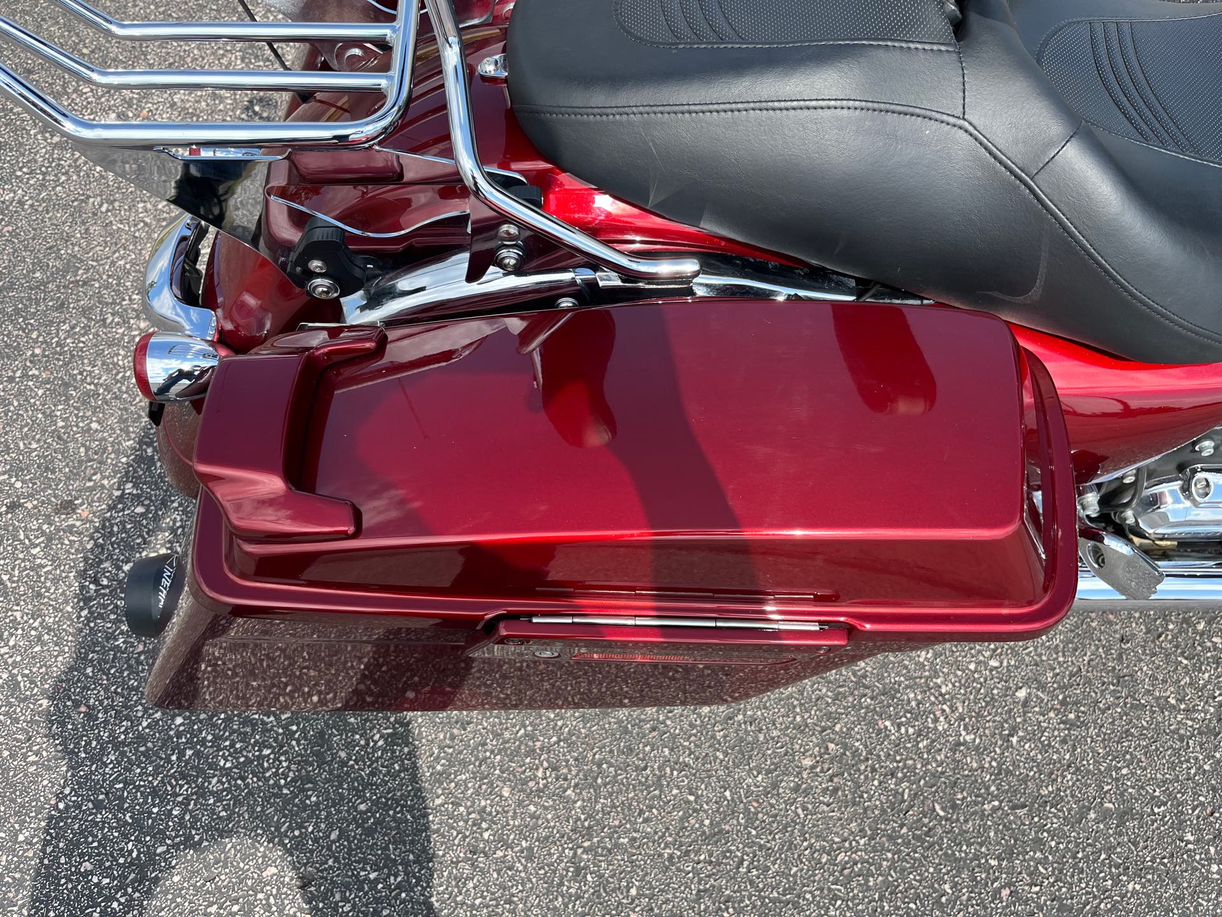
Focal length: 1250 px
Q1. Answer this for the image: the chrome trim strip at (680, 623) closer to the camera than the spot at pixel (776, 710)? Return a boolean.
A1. true

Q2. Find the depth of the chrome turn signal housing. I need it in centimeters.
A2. 94.3

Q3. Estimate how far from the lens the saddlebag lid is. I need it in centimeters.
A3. 87.1

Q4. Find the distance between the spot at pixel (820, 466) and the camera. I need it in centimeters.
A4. 87.2

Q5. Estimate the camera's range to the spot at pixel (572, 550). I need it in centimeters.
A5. 87.7

